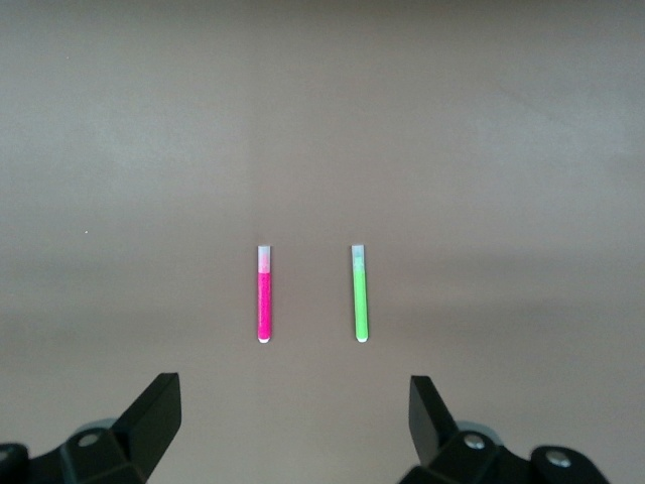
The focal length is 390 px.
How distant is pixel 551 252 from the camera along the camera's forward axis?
0.519 meters

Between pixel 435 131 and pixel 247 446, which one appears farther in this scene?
pixel 247 446

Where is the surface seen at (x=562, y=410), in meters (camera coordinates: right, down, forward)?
(0.338, 0.238, 0.550)

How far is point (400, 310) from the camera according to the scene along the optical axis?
0.532 metres

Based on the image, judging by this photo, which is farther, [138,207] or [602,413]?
[602,413]

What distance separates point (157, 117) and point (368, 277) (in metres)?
0.346

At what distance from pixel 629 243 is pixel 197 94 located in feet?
1.977

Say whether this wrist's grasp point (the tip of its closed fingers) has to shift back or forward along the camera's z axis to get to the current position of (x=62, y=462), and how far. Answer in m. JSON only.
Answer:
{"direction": "back", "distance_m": 0.065}

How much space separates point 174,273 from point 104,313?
0.116 m

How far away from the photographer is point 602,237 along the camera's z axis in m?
0.516

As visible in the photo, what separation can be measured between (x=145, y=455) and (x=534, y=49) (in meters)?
0.576

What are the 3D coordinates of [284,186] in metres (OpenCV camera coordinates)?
(-0.053, -0.075, 0.511)

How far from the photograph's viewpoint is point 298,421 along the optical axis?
1.822 ft

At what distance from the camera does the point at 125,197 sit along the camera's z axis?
515 mm

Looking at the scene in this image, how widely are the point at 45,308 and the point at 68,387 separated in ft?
0.391

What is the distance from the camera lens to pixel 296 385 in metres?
0.548

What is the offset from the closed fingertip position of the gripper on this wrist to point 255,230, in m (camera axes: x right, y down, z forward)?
(-0.082, -0.077, 0.355)

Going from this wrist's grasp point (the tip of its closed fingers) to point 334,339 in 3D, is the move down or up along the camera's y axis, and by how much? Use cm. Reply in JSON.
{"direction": "down", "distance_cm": 7.2}

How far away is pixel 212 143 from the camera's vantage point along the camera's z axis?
50.5 centimetres

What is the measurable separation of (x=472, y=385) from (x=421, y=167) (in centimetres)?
31.2

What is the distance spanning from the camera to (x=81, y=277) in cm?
53.0

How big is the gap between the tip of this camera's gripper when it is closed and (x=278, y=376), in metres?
0.406

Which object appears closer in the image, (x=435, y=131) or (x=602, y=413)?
(x=435, y=131)

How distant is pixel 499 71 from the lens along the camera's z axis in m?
0.490

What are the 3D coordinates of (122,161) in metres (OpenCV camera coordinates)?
(-0.266, -0.107, 0.508)
